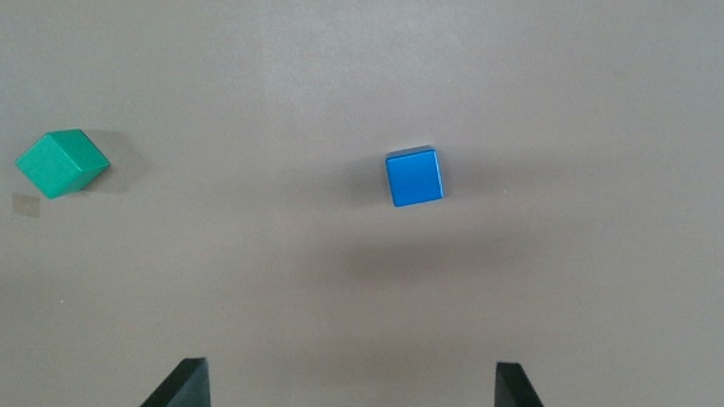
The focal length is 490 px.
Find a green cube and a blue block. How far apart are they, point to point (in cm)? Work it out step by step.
Green cube: at (64, 160), depth ≈ 47.3 cm
Blue block: at (414, 173), depth ≈ 47.5 cm
Offset in the image plane ≈ 34.3 cm
Depth offset = 47.5 - 47.3 = 0.2 cm
Total distance = √(offset in the image plane² + depth offset²) = √(34.3² + 0.2²) = 34.3 cm
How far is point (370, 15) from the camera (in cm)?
49.2
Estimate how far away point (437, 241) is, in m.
0.54
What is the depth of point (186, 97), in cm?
51.0
